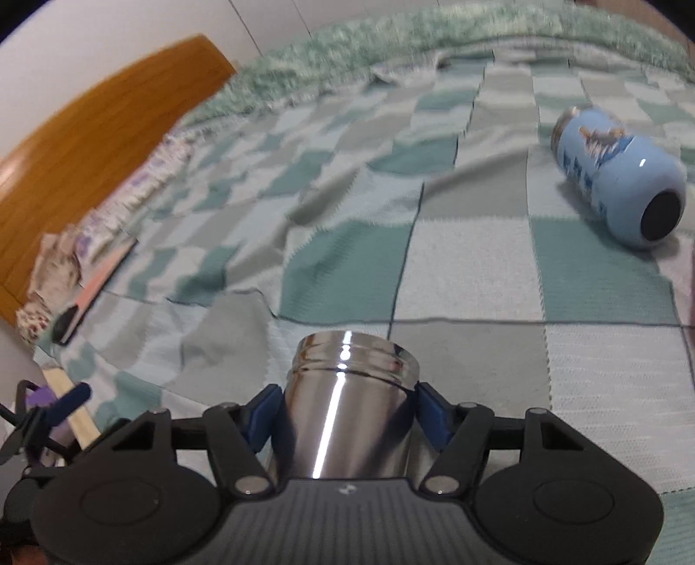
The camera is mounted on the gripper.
Q1. What's the depth to pixel 499,62 (cm)? Number only.
A1. 48.6

Q2. I need to know if the polished stainless-steel cup at 348,409 is closer than 5 cm to the camera.
A2. no

Q3. What's the distance between pixel 543,317 and the green-and-grey checked bedspread at 469,278 (cm)? Number only.
A3. 5.9

Q4. Work out how far pixel 488,332 is from the polished stainless-steel cup at 348,409. (Unit: cm) Number only.
A4. 11.2

Q5. 10 cm — is the green-and-grey checked bedspread at 469,278 closer than that to the camera?
A5. no

Q6. Determine the distance from pixel 499,62 to pixel 296,449. (Unit: cm) Number only.
A6. 79.2

Q7. Say which is more distant from the camera: pixel 296,449 or pixel 504,181.
A7. pixel 504,181

